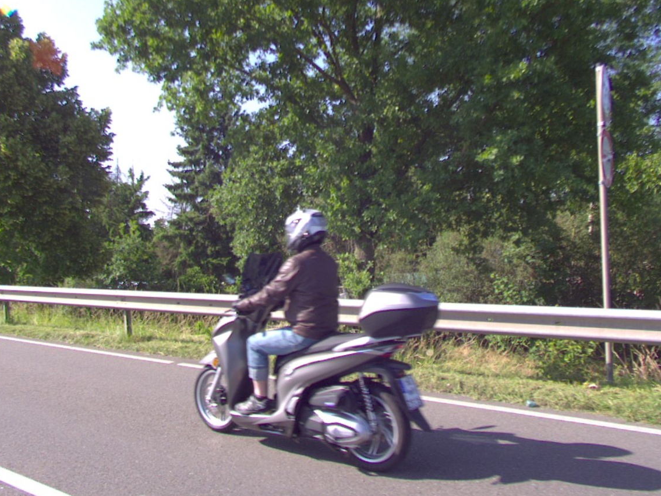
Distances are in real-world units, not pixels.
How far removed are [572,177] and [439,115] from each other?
3082 mm

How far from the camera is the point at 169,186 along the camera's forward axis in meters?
41.0

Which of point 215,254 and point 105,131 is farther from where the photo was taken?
point 215,254

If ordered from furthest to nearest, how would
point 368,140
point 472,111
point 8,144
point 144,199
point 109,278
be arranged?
1. point 144,199
2. point 109,278
3. point 8,144
4. point 368,140
5. point 472,111

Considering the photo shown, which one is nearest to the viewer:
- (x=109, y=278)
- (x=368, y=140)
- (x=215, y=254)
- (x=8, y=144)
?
(x=368, y=140)

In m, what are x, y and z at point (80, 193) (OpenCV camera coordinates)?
(-8.47, -1.79, 19.07)

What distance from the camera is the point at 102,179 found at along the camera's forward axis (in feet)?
62.7

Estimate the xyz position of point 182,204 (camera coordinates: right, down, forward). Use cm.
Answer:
(-1044, -299, 4028)

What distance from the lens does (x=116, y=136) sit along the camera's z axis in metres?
21.1

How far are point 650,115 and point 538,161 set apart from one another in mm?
3116

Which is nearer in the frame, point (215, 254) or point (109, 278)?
point (109, 278)

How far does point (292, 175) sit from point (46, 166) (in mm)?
9316

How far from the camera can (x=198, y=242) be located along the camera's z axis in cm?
4203

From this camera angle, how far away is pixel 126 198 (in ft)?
146

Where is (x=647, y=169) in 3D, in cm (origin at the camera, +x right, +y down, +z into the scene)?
(764, -184, 1459)

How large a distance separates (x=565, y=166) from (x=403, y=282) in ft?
19.1

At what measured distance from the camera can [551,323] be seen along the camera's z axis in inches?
647

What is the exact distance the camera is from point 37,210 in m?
16.3

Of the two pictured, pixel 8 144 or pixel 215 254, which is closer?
pixel 8 144

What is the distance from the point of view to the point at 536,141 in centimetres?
871

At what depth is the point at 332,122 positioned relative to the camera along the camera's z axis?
1044 centimetres

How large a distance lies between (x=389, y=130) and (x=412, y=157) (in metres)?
1.03

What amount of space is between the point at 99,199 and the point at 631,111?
1602 centimetres
